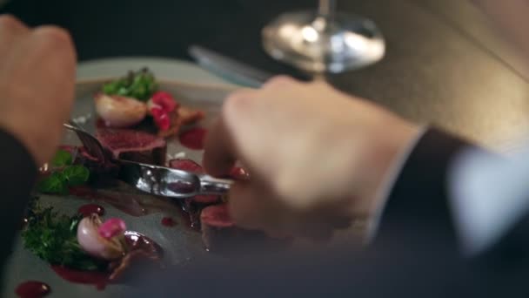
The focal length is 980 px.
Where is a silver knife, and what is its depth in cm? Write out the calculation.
Location: (229, 67)
Edges: (188, 50), (265, 81)
Span in pixels = sqrt((265 - 188)^2 + (81 - 50)^2) = 83 px
Real span: about 7.0 cm
Distance from the camera = focal length * real span / span in pixels = 980 * 7.0 / 83 = 82.7 cm
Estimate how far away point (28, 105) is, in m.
0.517
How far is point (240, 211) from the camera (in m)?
0.547
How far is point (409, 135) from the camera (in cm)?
50.4
